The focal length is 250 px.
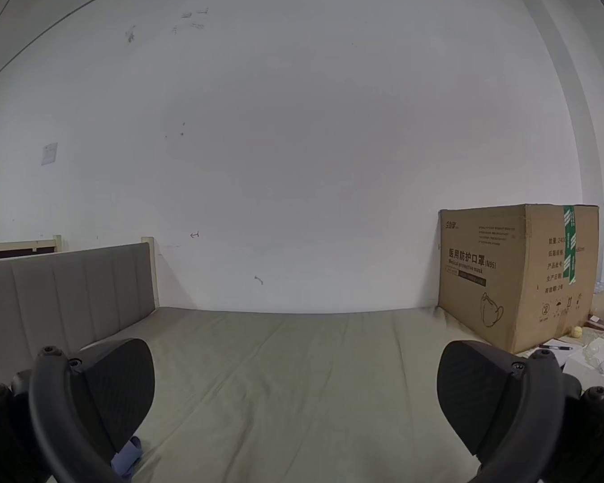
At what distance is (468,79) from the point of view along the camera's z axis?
109.0 centimetres

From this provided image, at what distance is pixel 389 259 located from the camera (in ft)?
3.95

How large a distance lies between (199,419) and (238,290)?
798 mm

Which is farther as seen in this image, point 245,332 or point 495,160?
point 495,160

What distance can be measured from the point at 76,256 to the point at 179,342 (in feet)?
1.66

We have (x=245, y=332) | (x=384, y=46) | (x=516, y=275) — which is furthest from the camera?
(x=384, y=46)

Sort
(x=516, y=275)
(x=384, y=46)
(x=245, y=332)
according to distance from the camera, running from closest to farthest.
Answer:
(x=516, y=275), (x=245, y=332), (x=384, y=46)

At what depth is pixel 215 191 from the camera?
1.21 m

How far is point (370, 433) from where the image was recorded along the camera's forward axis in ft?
1.41

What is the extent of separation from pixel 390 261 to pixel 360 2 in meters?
1.59

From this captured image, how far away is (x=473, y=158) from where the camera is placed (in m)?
1.14

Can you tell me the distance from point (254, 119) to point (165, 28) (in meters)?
1.06

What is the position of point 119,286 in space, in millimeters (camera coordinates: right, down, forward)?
(-787, 215, 917)

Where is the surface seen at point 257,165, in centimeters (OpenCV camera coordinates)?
(-21.8, -37.2, 119.2)

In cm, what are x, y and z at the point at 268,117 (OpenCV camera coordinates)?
(-17.0, -62.2, 117.2)

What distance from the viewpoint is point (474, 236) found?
87.9 centimetres

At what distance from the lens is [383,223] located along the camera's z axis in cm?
119.2

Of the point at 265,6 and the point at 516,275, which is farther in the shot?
the point at 265,6

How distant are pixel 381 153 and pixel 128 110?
1.51 metres

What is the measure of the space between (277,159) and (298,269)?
544 millimetres

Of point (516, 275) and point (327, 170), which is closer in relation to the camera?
point (516, 275)

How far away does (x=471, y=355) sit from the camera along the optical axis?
67mm

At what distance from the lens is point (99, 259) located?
31.48 inches
